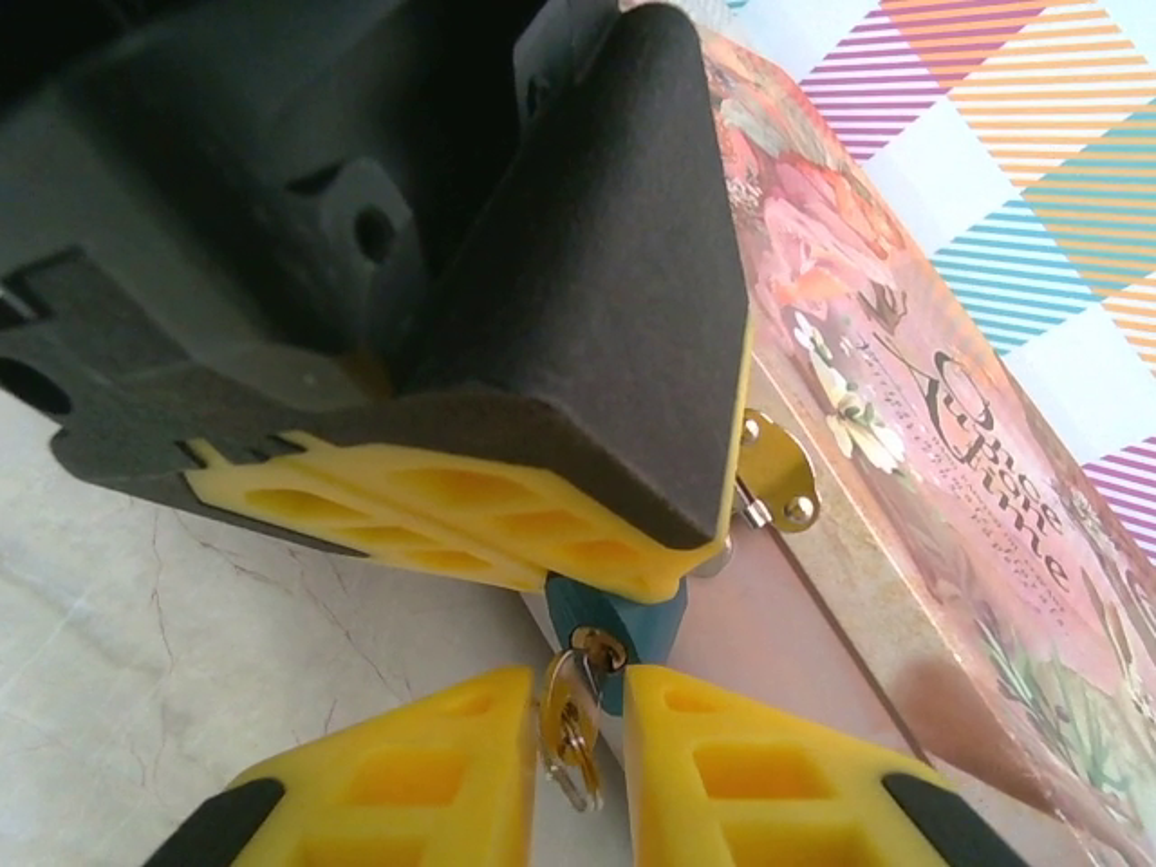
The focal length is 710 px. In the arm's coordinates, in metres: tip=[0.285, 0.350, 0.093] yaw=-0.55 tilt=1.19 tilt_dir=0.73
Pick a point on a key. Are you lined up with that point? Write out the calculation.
Key: at (571, 737)
Going straight down, the gripper lands at: (580, 703)
Error right in the image ≈ -0.002 m
Error up in the image ≈ -0.005 m
Image right, in the arm's axes = (cos(yaw), sin(yaw)) = (cos(-0.55), sin(-0.55)) = (0.853, -0.523)
Image up, in the arm's axes = (-sin(yaw), cos(yaw)) = (0.523, 0.853)
Move = error right × image right + error up × image up = -0.002 × (0.853, -0.523) + (-0.005) × (0.523, 0.853) = (-0.004, -0.003) m
Goal = tip + move = (0.285, 0.350) + (-0.004, -0.003) = (0.281, 0.347) m
Distance to move = √((-0.004)² + (-0.003)²) = 0.005 m
Lined up (within 0.02 m)? 0.005 < 0.02, so yes
